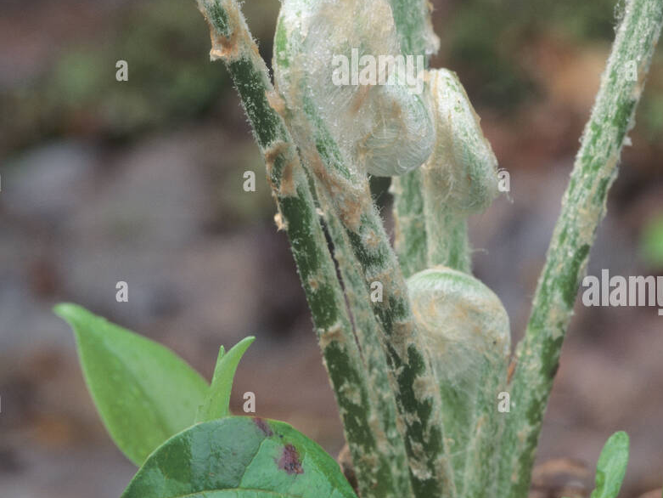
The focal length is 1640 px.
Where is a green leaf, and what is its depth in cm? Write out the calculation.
Position in the image: (239, 483)
Endpoints: (131, 483), (351, 486)
Size in the image = √((351 − 131)² + (486 − 483)²) = 220 px
Real size ≈ 3.5 cm
Distance = focal length × real size ÷ size in the image = 1640 × 3.5 ÷ 220 = 26.1 cm
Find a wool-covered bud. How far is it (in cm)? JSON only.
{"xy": [466, 378], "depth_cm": 29.7}
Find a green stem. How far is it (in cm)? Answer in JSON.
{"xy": [281, 165], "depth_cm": 27.5}
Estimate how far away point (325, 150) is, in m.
0.256
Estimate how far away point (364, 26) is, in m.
0.254
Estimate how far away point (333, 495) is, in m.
0.270
